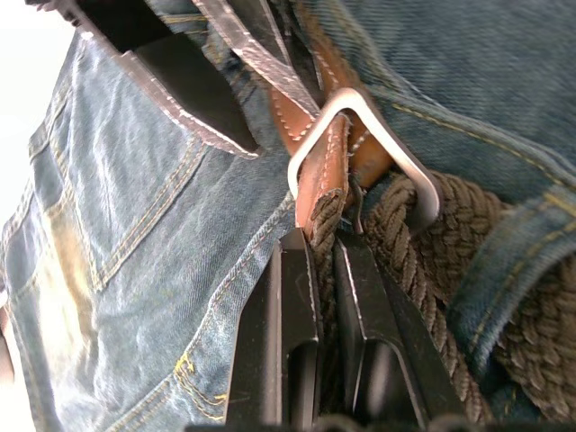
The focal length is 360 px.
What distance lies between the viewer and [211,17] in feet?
0.313

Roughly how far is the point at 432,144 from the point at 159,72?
8.1 centimetres

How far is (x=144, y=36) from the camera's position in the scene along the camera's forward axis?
10.6 cm

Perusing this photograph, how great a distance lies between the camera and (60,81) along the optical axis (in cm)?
27.4

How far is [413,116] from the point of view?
4.04 inches

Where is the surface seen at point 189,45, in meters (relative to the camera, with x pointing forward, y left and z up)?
(0.114, 0.031, 0.055)

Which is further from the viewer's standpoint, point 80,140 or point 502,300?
point 80,140

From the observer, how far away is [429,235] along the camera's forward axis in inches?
3.52

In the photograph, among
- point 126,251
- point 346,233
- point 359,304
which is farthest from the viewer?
point 126,251

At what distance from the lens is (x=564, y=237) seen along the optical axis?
7.0cm

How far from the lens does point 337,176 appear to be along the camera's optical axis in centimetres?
8.8

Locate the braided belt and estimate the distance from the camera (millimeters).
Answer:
(418, 269), 81 millimeters

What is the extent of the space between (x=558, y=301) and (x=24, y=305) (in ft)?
1.442

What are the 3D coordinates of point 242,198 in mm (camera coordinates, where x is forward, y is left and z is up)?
(144, 18, 7)

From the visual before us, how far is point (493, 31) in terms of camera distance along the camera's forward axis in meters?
0.096

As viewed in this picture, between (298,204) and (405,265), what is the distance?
0.033 metres

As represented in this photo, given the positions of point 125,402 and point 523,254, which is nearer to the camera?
point 523,254

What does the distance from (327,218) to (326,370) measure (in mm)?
33
